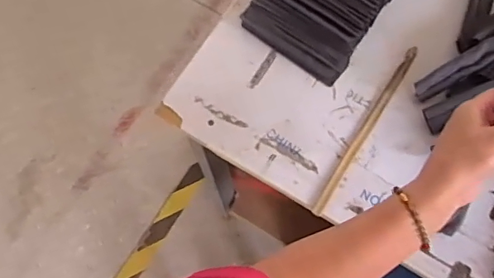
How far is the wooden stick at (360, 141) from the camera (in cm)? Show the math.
Opposite edges: (413, 47), (313, 214)
Real span ≈ 25.6 cm
Span in the image = √((413 − 313)² + (214 − 47)²) = 195 px
Focal length ≈ 480 px
Depth = focal length × real span ÷ span in the image = 480 × 25.6 ÷ 195 = 63.0 cm
